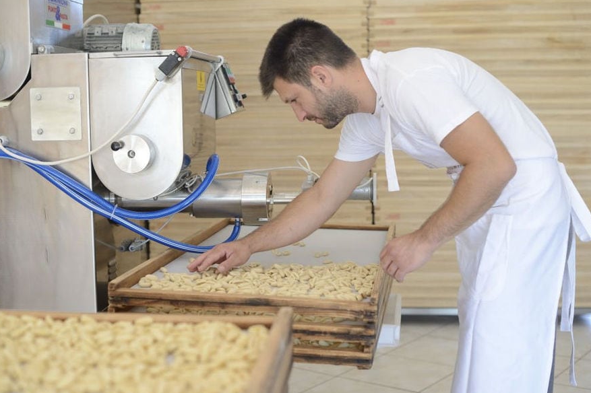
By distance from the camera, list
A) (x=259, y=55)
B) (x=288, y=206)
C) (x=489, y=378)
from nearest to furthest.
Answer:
1. (x=489, y=378)
2. (x=288, y=206)
3. (x=259, y=55)

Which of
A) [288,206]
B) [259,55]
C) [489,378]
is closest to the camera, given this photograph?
[489,378]

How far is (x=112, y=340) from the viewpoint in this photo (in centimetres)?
114

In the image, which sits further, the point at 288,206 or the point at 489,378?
the point at 288,206

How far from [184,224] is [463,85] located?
8.05 feet

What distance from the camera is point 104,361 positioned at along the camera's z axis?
3.50ft

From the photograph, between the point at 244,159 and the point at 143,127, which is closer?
the point at 143,127

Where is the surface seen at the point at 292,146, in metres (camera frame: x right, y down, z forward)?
(-0.02, -0.28, 3.88)

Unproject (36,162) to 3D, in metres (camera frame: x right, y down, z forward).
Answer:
(-0.69, -0.09, 1.86)

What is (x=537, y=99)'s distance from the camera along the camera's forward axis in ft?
12.4

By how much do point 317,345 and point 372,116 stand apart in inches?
31.7

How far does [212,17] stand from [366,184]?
1911mm

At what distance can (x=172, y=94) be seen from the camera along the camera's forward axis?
184cm

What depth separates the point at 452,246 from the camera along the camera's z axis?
12.6ft

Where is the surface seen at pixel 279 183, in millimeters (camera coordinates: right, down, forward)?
(-91, -74, 3902)

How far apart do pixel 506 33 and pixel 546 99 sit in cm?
42

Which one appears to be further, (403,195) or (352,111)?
(403,195)

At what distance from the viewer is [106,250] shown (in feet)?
6.55

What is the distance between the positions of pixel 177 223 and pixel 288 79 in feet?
7.52

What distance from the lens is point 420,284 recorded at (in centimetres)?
390

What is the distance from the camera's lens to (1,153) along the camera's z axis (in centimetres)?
189

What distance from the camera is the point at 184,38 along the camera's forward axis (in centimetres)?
386

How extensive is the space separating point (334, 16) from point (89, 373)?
3068 mm
